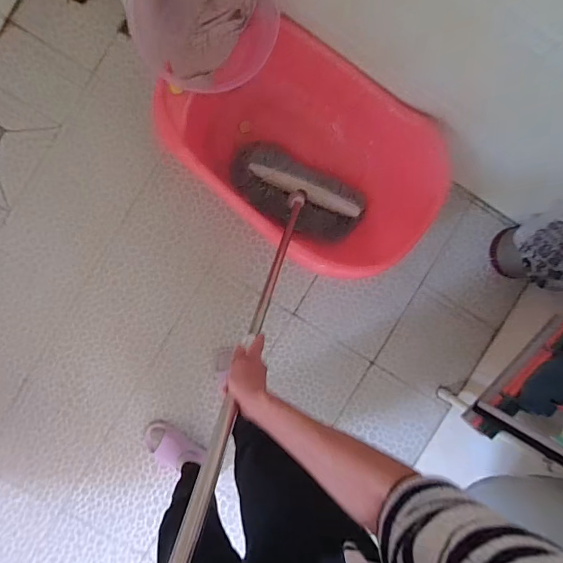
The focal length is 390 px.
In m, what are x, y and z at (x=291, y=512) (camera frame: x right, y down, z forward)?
(0.013, 0.381, 0.652)

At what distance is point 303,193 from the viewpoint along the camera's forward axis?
43.77 inches

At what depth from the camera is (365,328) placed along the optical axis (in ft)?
4.317

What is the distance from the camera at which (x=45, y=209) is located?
1131mm

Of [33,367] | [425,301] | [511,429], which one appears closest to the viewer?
[511,429]

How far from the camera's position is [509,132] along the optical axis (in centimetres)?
122.7

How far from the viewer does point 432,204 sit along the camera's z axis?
1.055m

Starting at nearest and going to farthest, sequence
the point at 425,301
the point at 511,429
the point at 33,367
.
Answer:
1. the point at 511,429
2. the point at 33,367
3. the point at 425,301

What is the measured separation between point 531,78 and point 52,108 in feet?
4.476

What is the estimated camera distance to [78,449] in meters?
1.163

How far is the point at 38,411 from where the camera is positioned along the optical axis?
1.126 metres

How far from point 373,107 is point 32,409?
132.9cm

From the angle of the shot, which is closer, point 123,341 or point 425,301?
point 123,341

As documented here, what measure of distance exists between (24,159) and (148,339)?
0.679 meters

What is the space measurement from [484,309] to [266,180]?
863mm

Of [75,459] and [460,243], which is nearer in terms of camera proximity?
[75,459]

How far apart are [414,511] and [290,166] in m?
1.012

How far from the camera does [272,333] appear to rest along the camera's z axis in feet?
4.152

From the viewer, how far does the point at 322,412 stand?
1.305 meters

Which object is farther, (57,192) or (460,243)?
(460,243)

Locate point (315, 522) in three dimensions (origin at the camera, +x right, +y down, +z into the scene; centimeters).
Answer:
(5.0, 38.7, 64.2)

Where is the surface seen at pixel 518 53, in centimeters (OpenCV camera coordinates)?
(62.1, -60.9, 112.8)

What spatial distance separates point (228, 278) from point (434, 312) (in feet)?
2.298
